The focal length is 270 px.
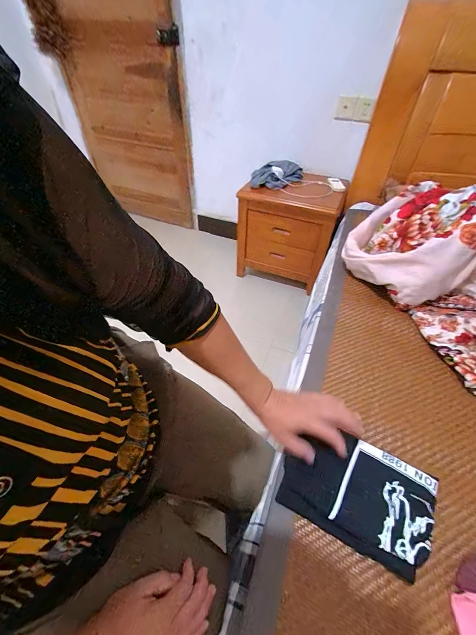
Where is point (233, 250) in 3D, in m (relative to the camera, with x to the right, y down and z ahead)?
(-0.030, -0.448, 1.809)

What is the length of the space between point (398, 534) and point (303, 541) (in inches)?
5.18

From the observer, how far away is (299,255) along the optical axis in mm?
1404

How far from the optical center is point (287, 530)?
0.414m

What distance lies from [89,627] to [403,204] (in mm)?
1036

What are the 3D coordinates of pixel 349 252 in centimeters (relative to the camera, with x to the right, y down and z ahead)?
(32.6, -19.0, 79.0)

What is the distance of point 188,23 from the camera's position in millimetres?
1385

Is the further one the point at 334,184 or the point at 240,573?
the point at 334,184

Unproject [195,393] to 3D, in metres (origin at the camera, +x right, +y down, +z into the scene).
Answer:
(-0.081, 0.146, 0.520)

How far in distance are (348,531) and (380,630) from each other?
101 mm

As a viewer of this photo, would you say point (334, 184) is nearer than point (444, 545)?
No

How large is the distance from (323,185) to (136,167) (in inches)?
55.28

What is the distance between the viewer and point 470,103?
2.659 ft

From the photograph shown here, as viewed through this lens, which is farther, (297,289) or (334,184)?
(297,289)

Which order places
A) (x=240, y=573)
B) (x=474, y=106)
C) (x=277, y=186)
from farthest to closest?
(x=277, y=186) → (x=474, y=106) → (x=240, y=573)

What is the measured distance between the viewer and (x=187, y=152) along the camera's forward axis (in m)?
1.817

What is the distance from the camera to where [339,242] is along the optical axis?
3.640 ft

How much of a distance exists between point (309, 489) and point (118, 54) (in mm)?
2327

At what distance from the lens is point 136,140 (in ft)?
6.225

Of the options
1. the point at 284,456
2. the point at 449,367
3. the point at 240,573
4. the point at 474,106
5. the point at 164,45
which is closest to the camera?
the point at 240,573

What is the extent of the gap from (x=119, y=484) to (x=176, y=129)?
2.020 metres

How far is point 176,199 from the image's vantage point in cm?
201.6

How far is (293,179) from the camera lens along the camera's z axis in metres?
1.360
